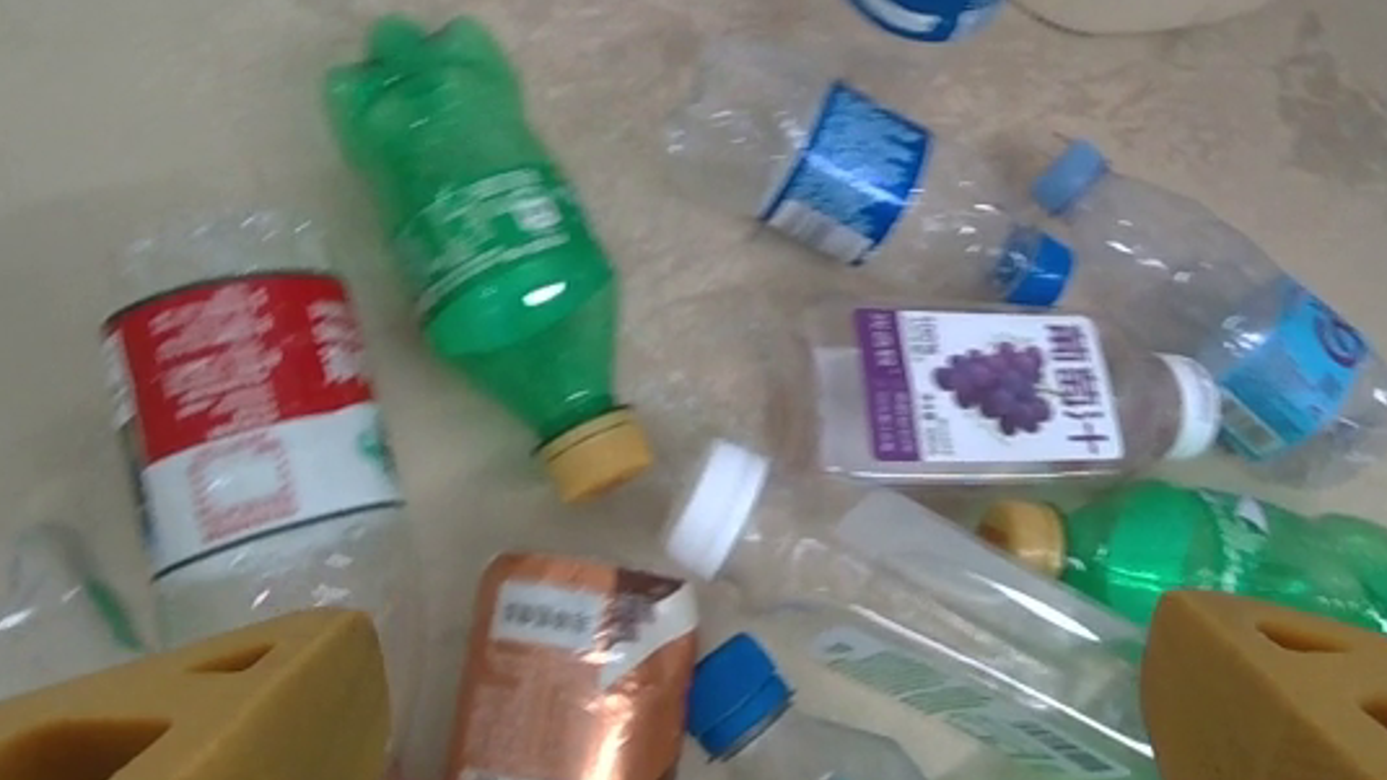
In the horizontal range covered by the red-labelled bottle at (239, 423) and the green bottle at (486, 242), is the green bottle at (486, 242) at the left or right end?
right
If you extend the line from the red-labelled bottle at (239, 423) through the copper-labelled bottle at (563, 721) beyond the copper-labelled bottle at (563, 721), does it keep heading left or right horizontally?
right
Plotting raw top-origin pixel (x, y) centers on a standard y-up chart, which point sits nearer the chart's bottom, the red-labelled bottle at (239, 423) or the copper-labelled bottle at (563, 721)?
the red-labelled bottle
To move the grape-labelled bottle at (1004, 392) toward the middle of the image, do I slide it right or left?
left
After turning this image 90 degrees to the left, is the grape-labelled bottle at (1004, 392) in the top or bottom half?
top
